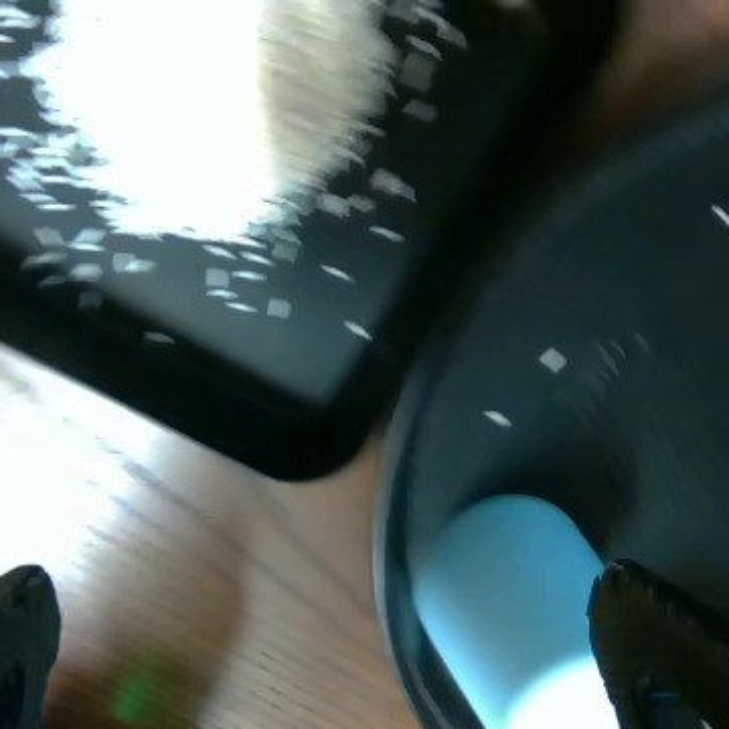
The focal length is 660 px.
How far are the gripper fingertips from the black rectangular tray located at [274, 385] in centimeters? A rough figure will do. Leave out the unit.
15

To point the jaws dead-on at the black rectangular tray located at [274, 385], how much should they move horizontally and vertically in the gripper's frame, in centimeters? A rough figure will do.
left 2, then down 4

